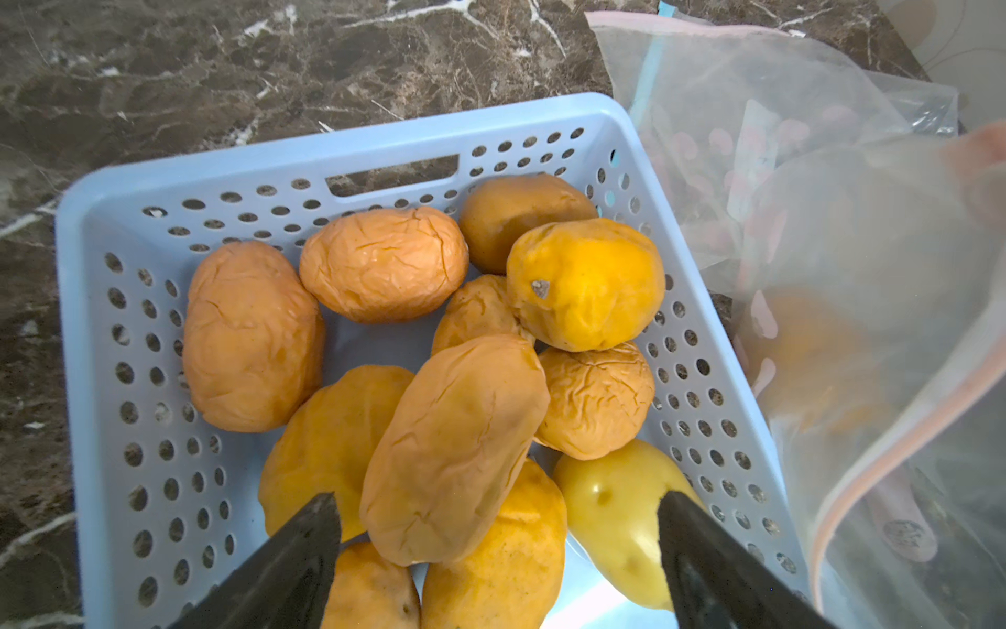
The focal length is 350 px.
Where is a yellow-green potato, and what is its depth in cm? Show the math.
Pixel: (613, 488)
Endpoints: (588, 554), (687, 481)
Apparent span = √((687 - 588)² + (554 - 481)²) = 123 px
Physical span ≈ 6.2 cm
Depth = focal length · physical span / apparent span = 350 · 6.2 / 123 = 17.6 cm
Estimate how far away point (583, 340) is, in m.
0.152
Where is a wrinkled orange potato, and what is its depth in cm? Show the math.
Pixel: (253, 322)
Endpoints: (247, 432), (260, 242)
Apparent span = √((260 - 247)² + (432 - 242)²) = 190 px
Physical span ≈ 8.5 cm
Depth = focal length · physical span / apparent span = 350 · 8.5 / 190 = 15.7 cm
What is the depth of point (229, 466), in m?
0.174
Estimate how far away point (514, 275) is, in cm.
15.6
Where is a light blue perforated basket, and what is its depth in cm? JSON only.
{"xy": [165, 475], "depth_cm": 13.7}
